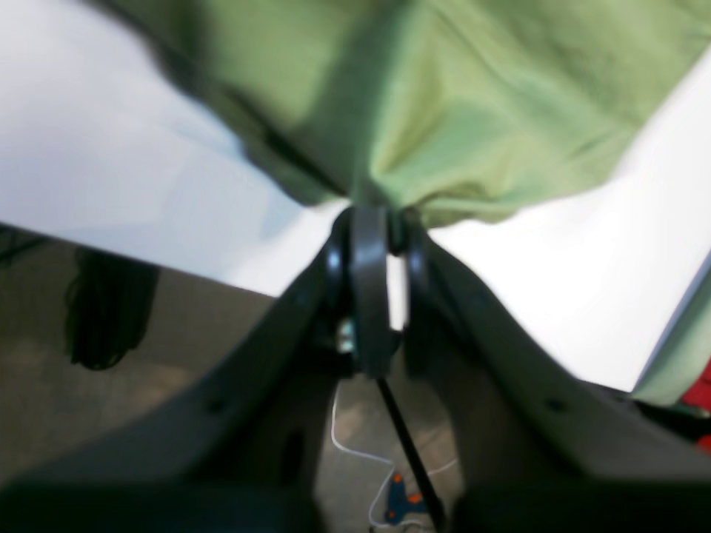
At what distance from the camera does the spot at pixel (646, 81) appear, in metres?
0.150 metres
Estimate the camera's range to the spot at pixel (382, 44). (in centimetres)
12.5 centimetres
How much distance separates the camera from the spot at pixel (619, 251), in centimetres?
17.3 centimetres
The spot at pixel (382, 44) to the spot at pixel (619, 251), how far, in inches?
5.3 inches
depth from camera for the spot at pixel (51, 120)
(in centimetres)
12.2 centimetres
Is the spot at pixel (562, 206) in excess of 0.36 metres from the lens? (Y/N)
N
